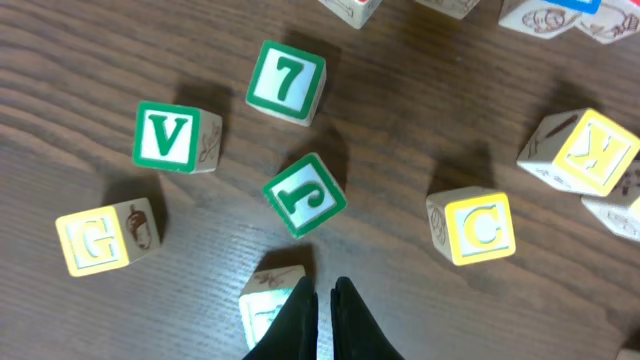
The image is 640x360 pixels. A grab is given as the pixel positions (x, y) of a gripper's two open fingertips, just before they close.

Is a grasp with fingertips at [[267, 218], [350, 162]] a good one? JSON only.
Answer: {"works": true}

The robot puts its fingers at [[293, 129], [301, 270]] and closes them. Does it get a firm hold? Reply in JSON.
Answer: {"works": false, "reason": "blocked"}

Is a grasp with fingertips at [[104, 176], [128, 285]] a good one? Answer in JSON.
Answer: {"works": true}

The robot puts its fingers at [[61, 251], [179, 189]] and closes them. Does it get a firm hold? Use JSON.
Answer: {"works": true}

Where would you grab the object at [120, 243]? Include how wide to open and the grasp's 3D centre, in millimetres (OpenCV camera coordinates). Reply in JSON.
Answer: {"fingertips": [[82, 174], [173, 277]], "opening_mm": 75, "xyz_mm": [-107, 25, 177]}

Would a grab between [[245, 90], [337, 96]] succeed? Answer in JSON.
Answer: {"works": true}

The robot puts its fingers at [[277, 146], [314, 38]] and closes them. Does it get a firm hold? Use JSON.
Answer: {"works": true}

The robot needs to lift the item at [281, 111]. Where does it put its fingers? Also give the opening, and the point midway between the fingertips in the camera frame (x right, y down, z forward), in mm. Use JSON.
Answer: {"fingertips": [[244, 76], [339, 107]], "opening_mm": 53, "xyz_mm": [-16, -46, 170]}

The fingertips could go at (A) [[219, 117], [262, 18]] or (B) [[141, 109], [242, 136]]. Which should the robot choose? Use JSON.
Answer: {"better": "B", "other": "finger_hits_object"}

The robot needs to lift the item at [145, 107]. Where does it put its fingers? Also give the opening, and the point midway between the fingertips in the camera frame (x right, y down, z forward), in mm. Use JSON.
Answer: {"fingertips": [[175, 189], [216, 93]], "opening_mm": 56, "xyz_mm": [-68, -21, 173]}

